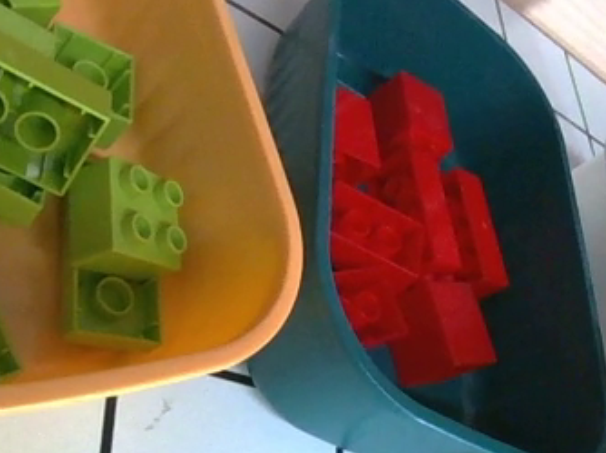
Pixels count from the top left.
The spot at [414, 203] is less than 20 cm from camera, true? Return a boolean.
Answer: False
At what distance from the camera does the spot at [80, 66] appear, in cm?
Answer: Around 25.2 cm.
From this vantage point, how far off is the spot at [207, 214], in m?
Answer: Around 0.244 m.
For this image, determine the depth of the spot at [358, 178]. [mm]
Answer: Around 326 mm.
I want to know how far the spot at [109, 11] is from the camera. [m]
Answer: Around 0.284 m.
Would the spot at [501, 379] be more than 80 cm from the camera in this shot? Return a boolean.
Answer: False
